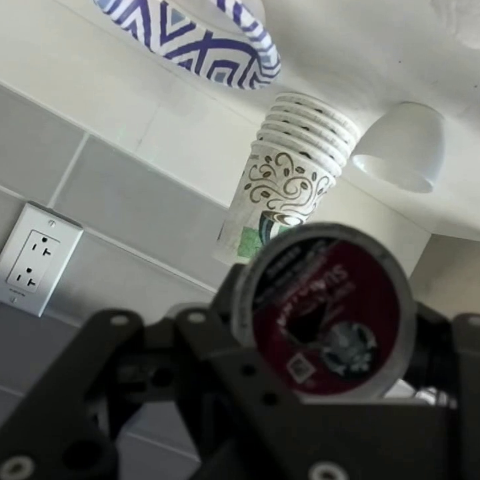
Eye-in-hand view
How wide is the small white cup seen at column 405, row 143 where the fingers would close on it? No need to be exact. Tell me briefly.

Around 5 cm across.

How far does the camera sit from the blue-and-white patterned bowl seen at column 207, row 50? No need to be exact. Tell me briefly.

Roughly 38 cm.

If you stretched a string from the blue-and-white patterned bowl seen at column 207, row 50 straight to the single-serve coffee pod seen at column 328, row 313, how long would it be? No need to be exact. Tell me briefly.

Just about 29 cm.

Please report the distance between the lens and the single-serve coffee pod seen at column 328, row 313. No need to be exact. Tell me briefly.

The single-serve coffee pod seen at column 328, row 313 sits about 14 cm away.

